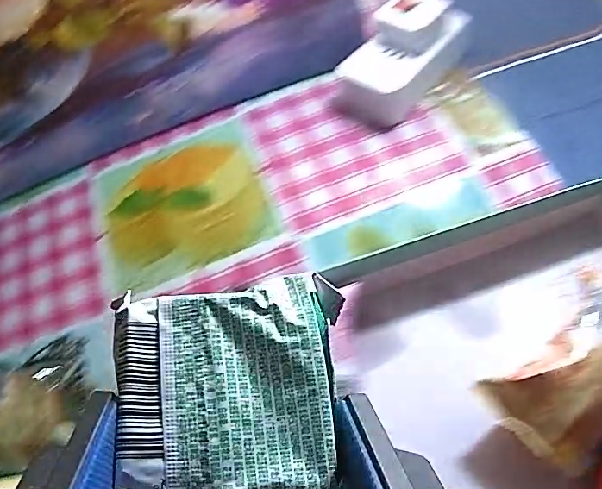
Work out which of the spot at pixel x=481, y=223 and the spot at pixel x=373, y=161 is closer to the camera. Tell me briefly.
That's the spot at pixel x=481, y=223.

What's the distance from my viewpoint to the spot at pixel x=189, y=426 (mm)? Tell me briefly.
It's 104 mm away.

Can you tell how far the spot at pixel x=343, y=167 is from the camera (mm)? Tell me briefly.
Roughly 345 mm from the viewpoint.

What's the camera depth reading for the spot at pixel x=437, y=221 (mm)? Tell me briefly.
310 mm.

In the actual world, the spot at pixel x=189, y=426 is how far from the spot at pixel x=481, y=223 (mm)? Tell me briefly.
Estimated: 215 mm.

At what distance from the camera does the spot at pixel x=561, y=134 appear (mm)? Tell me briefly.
Estimated at 333 mm.

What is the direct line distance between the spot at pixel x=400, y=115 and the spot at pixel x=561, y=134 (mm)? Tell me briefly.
Best guess: 117 mm.

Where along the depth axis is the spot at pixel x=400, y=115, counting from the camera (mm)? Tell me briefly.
That's 354 mm.

